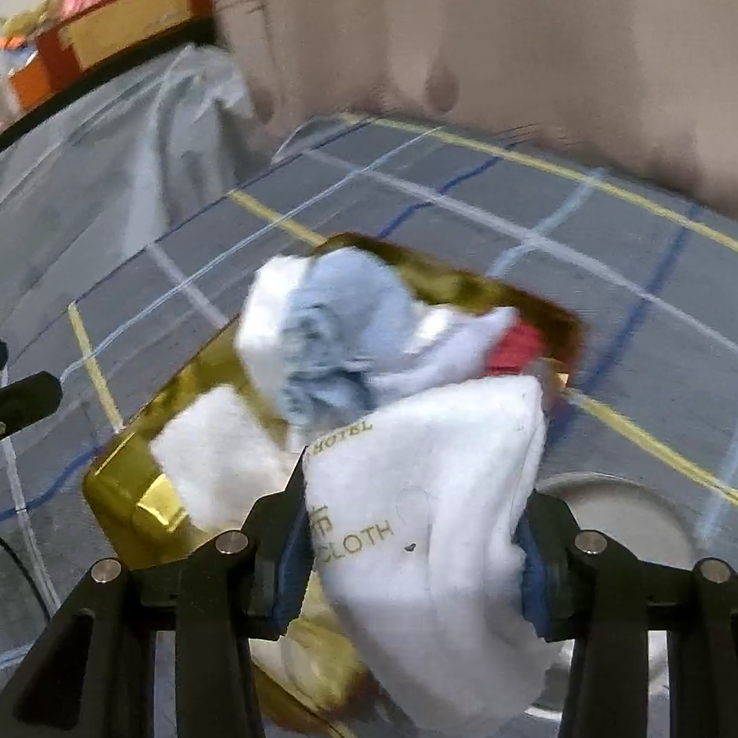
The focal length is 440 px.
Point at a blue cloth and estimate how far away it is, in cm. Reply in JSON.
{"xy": [351, 318], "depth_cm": 20.1}
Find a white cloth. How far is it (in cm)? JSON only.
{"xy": [419, 491], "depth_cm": 8.7}
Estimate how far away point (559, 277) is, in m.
0.302
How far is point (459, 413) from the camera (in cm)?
9.1
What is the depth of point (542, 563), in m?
0.072
